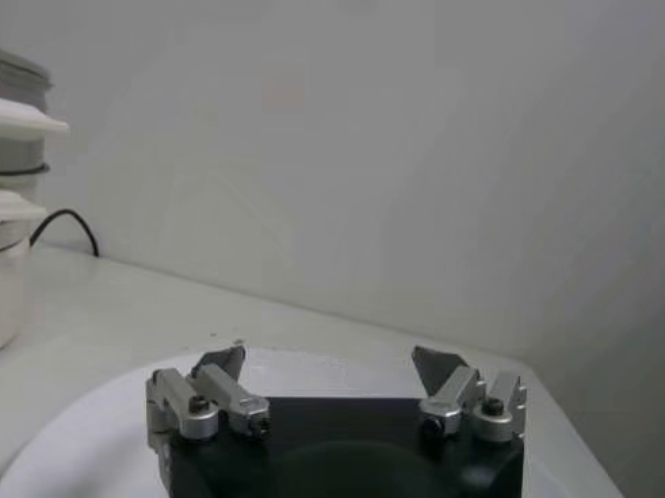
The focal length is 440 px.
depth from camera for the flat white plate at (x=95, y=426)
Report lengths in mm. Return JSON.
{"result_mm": 259}
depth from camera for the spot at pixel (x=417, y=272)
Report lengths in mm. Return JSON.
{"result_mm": 585}
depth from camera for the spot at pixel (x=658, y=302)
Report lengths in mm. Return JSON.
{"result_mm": 558}
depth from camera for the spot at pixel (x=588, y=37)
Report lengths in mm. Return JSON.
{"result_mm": 510}
